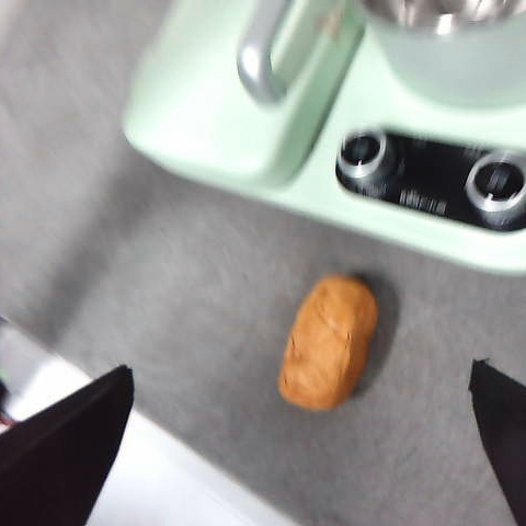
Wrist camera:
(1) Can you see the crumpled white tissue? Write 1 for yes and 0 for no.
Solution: 0
